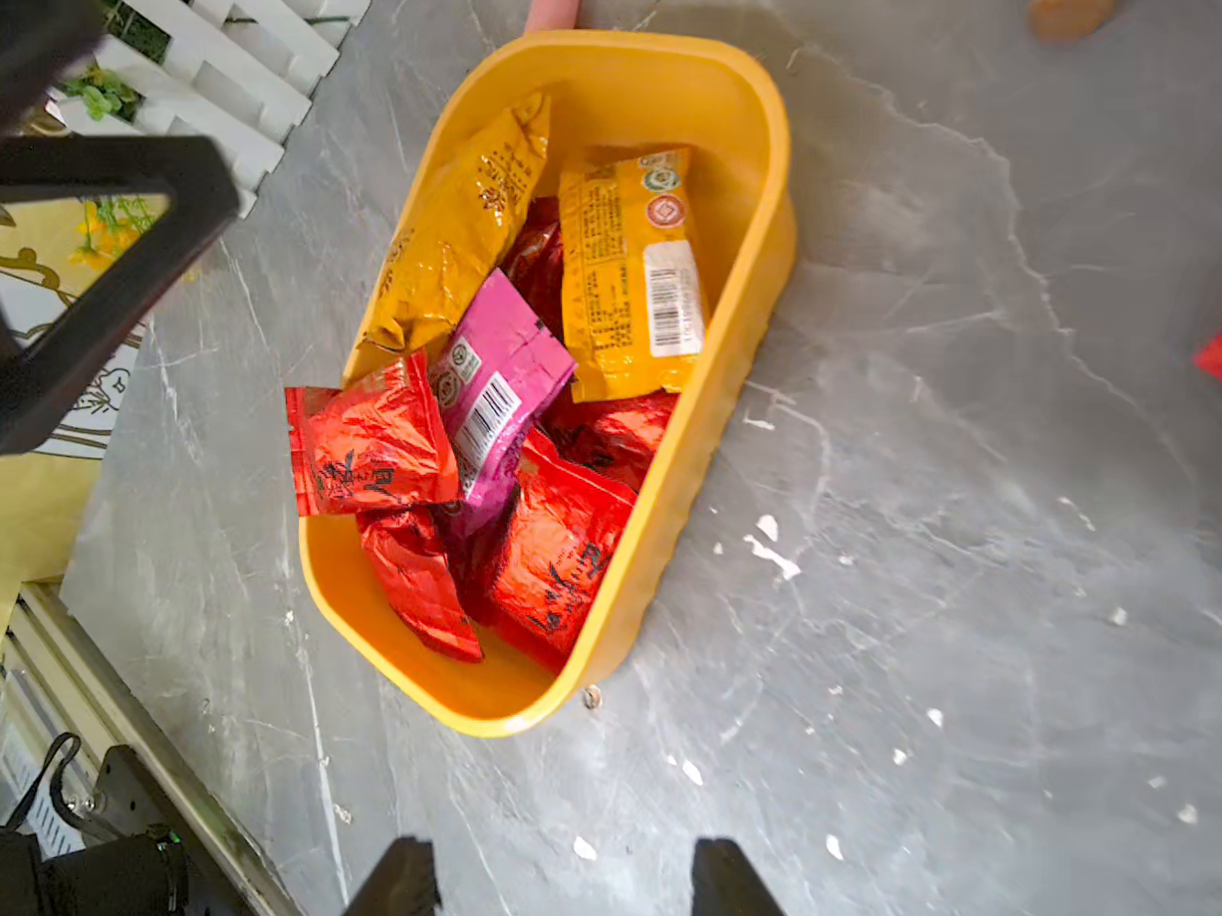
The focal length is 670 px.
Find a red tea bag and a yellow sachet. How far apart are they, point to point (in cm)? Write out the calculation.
Red tea bag: at (373, 456), depth: about 26.1 cm
Yellow sachet: at (632, 286), depth: about 24.7 cm
Difference in the image plane: about 11.4 cm
Depth difference = 26.1 - 24.7 = 1.4 cm
Total distance = sqrt(difference in the image plane^2 + depth difference^2) = sqrt(11.4^2 + 1.4^2) = 11.5 cm
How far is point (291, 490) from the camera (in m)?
0.418
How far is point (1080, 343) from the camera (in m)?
0.218
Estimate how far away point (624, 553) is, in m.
0.219
